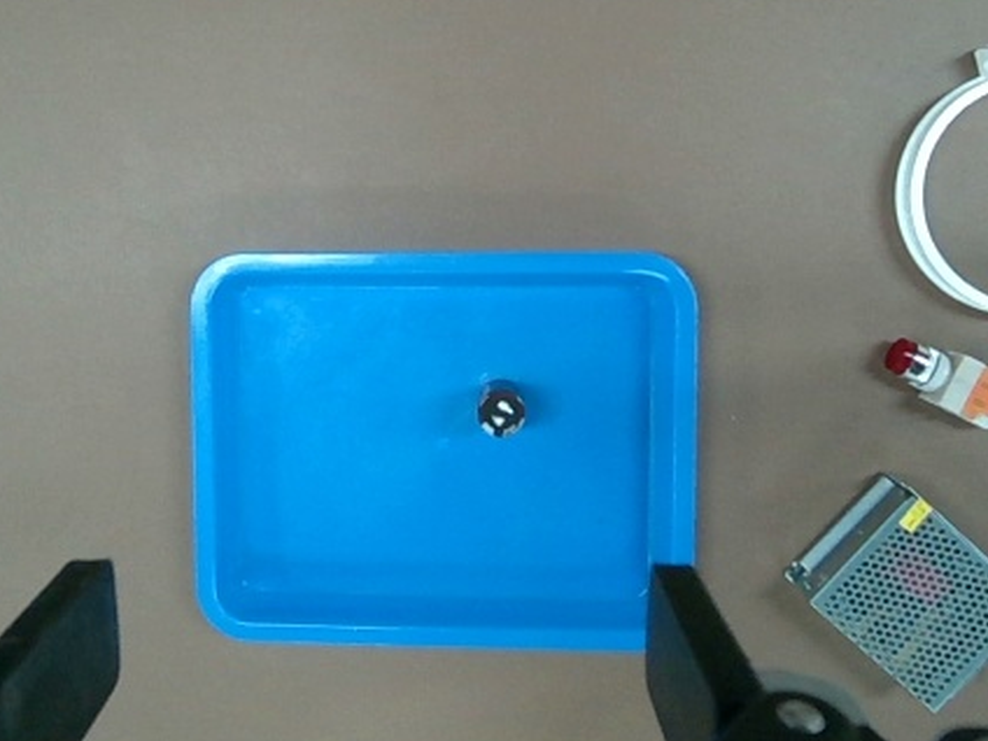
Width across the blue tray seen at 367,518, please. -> About 33.3 cm, judging by the image.
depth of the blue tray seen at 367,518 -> I'd estimate 63.0 cm.
